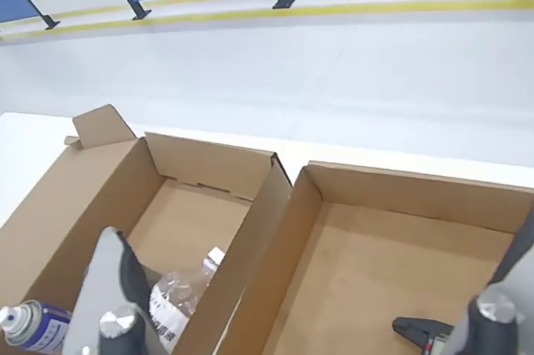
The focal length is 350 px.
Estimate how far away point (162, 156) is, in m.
0.466
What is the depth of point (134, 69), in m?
2.559
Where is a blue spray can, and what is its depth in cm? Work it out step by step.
Pixel: (28, 324)
Opposite edges: (24, 350), (38, 300)
Span in the image = sqrt((38 - 24)^2 + (350 - 300)^2) = 52 px
Actual span: about 4.6 cm
Distance = focal length * actual span / span in the image = 350 * 4.6 / 52 = 31.0 cm
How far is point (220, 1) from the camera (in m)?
2.651
